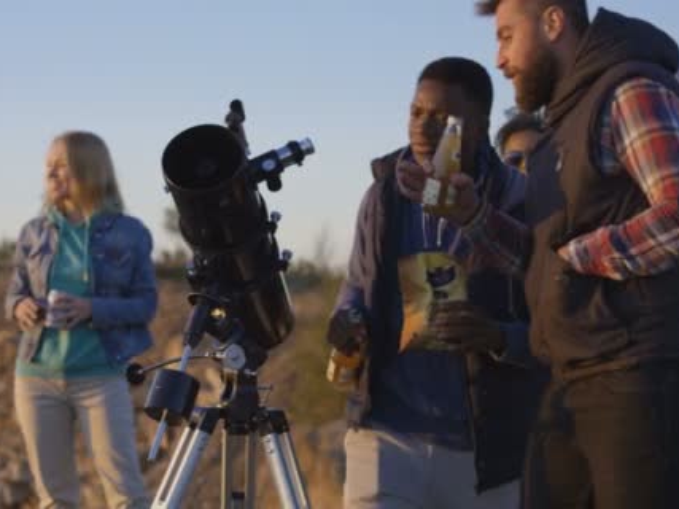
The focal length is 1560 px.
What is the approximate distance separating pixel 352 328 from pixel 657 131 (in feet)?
4.28

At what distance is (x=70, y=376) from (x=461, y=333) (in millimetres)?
2827

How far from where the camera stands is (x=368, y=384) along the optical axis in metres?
4.74

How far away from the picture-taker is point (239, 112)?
4.63 metres

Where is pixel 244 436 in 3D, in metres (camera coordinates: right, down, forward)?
(-0.27, 0.52, 4.50)

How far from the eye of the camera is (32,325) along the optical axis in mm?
6905

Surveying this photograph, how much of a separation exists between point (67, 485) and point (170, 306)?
1014 cm

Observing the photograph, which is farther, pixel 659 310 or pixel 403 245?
pixel 403 245

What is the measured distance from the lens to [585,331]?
3743mm

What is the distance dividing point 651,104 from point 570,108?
0.91 ft

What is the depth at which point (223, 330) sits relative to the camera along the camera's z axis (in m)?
4.46

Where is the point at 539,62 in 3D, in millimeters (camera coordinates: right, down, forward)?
(526, -503, 4095)

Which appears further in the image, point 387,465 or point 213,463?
point 213,463

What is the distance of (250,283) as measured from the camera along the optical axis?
451 cm

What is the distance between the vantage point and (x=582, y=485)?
12.7 ft

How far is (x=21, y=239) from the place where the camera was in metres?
7.23

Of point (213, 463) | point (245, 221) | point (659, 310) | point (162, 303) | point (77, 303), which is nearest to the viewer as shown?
point (659, 310)

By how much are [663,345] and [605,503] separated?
1.35ft

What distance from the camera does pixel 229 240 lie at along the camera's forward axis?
4.43 m

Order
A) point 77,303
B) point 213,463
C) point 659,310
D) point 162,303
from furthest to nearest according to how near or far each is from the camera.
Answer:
1. point 162,303
2. point 213,463
3. point 77,303
4. point 659,310

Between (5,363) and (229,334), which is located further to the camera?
(5,363)

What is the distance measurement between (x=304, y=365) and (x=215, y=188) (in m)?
7.83

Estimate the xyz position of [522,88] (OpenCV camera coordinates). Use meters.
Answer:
(0.48, -0.44, 4.12)
